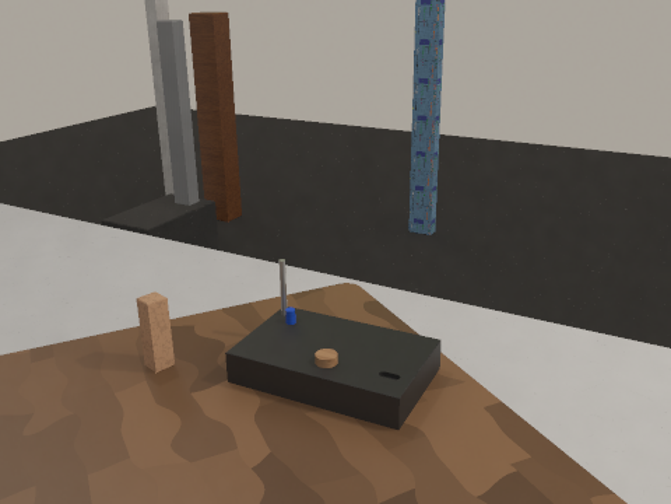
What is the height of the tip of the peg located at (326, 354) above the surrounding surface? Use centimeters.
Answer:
0.7
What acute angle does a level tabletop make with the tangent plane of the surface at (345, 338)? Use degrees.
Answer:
0
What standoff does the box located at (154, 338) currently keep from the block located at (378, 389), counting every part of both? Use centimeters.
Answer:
5.6
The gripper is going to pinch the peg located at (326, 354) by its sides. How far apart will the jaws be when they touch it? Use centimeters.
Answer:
1.8
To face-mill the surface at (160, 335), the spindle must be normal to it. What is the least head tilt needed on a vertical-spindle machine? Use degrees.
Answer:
90
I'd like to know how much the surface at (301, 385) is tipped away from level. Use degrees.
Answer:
90
